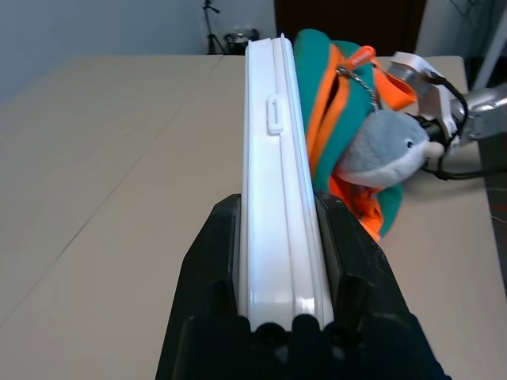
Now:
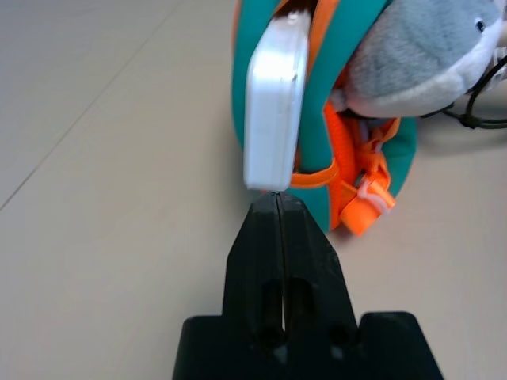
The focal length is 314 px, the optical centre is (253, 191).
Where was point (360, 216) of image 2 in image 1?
hidden
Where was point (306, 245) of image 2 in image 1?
on the gripper
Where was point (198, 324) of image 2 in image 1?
on the gripper
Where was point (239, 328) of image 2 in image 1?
on the gripper
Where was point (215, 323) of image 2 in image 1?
on the gripper
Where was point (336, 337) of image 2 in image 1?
on the gripper
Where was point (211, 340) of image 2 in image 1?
on the gripper
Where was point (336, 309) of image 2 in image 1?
on the gripper
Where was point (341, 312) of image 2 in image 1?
on the gripper
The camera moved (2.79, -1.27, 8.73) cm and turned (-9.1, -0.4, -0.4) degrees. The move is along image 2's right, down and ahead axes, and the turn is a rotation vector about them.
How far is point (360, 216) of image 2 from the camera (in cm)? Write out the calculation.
Same point in image 1: hidden, so can't triangulate
Depth ≈ 26.3 cm
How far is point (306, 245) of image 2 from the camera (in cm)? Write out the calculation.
Same point in image 1: it moves with the camera, so can't triangulate
Depth ≈ 9.3 cm
